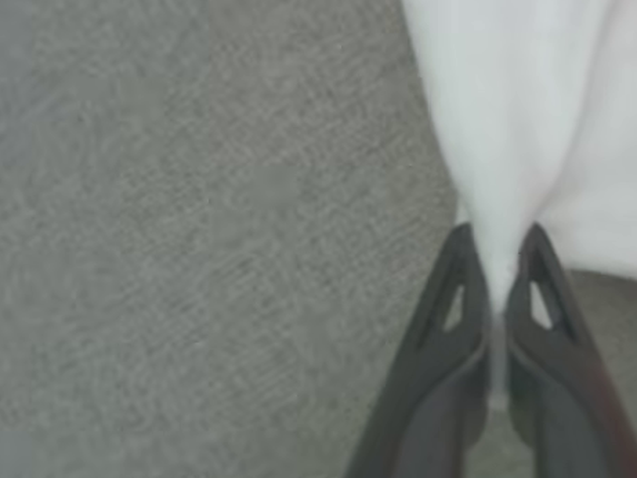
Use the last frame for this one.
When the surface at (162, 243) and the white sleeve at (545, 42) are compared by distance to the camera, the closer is the white sleeve at (545, 42).
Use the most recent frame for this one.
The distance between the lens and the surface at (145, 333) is 17.1 centimetres.
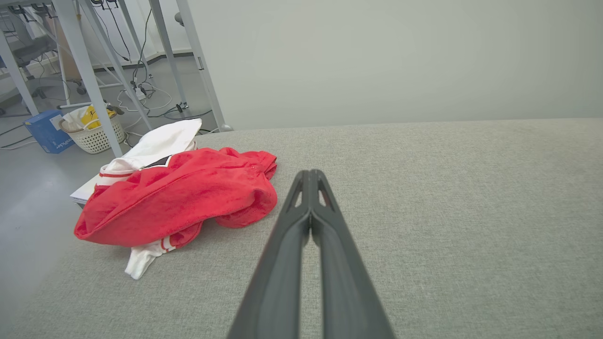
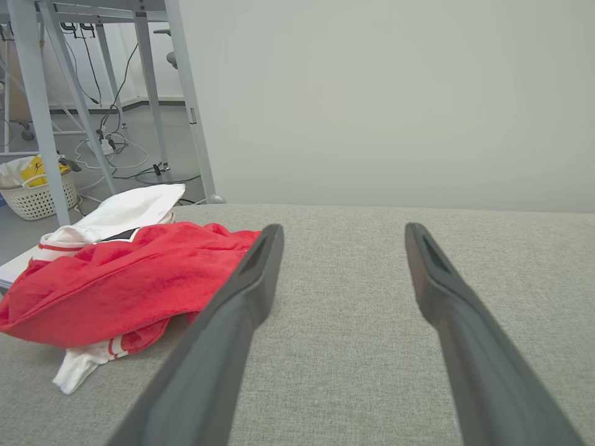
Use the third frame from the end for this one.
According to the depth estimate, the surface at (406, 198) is 14.6 centimetres from the camera.
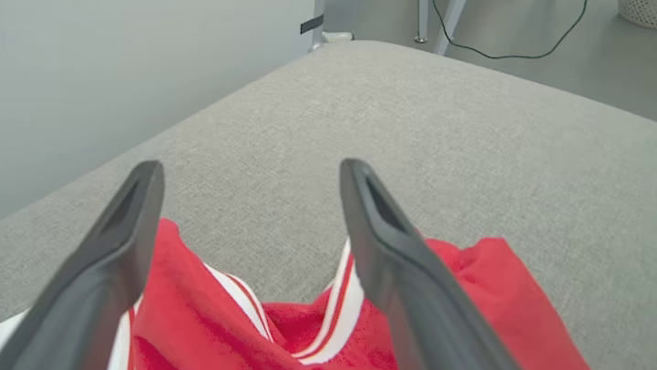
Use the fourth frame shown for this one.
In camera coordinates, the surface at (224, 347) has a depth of 21.0 centimetres.
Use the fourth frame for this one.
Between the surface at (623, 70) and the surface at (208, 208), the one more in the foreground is the surface at (208, 208).
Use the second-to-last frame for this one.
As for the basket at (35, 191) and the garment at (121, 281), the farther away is the basket.
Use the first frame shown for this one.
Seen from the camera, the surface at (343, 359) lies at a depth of 15.0 centimetres.
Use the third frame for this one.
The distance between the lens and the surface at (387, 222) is 41.8 centimetres.
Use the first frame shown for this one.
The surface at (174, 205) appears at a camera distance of 17.0 centimetres.
